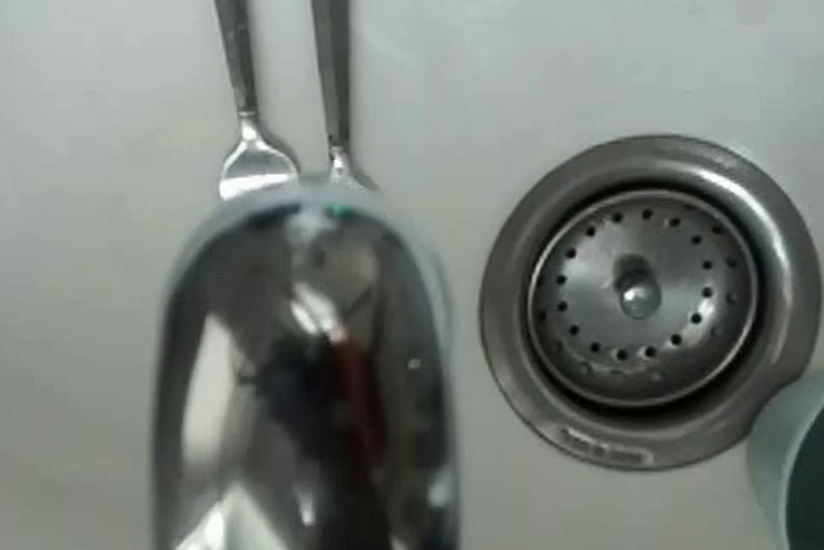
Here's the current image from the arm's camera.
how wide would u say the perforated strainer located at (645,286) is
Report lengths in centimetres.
About 7.9 centimetres.
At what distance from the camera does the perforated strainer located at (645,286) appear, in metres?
About 0.463 metres.
